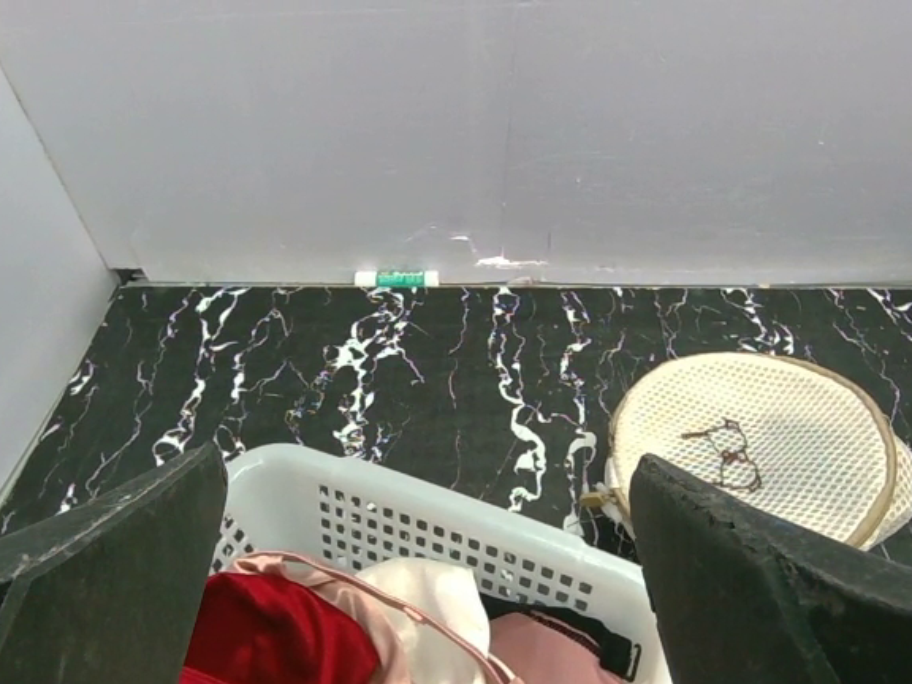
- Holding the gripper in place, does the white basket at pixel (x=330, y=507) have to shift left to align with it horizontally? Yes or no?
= no
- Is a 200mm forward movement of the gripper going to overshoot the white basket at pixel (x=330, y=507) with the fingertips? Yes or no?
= yes
